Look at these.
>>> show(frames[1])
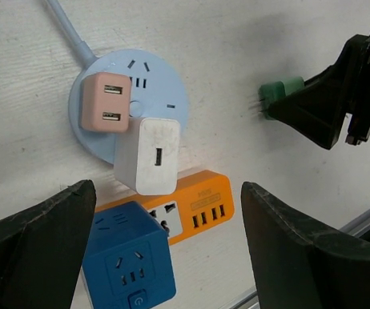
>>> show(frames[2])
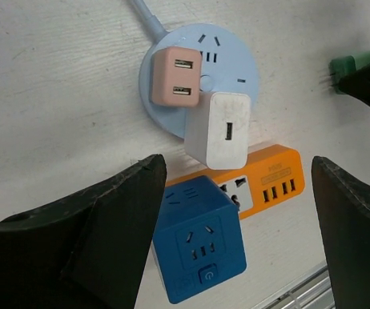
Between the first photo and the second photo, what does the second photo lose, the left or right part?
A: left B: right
B: right
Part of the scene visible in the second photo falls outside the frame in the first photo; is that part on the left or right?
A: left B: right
A: left
